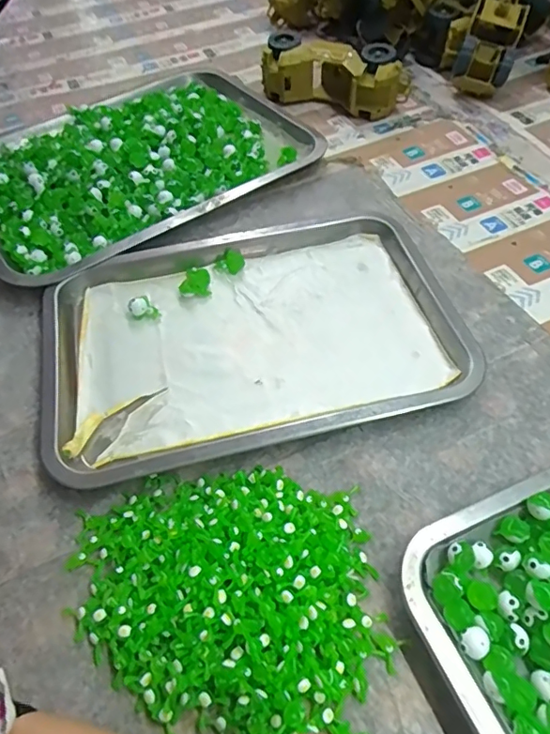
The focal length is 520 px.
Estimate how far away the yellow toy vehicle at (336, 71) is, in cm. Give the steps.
Edges: (261, 68), (410, 86)
True size ≈ 17.6 cm
Size in pixels = √((410 - 261)² + (86 - 68)²) = 150 px
Depth = focal length × true size / size in pixels = 520 × 17.6 / 150 = 61.0 cm
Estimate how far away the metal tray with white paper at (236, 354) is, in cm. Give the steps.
Edges: (41, 448), (478, 343)
True size ≈ 35.4 cm
Size in pixels = √((478 - 41)² + (448 - 343)²) = 449 px
Depth = focal length × true size / size in pixels = 520 × 35.4 / 449 = 41.0 cm
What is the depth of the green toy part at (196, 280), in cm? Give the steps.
Edges: (178, 286), (210, 286)
True size ≈ 2.7 cm
Size in pixels = 210 - 178 = 32 px
Depth = focal length × true size / size in pixels = 520 × 2.7 / 32 = 43.9 cm
